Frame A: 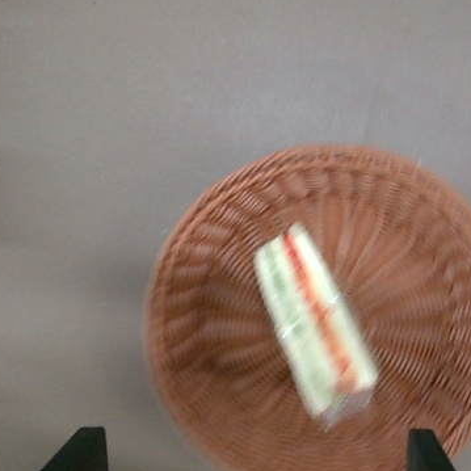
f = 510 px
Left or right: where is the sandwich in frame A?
right
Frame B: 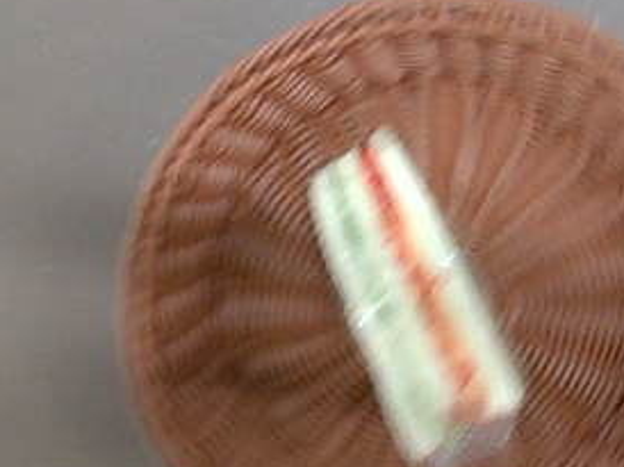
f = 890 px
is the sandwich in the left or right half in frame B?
right
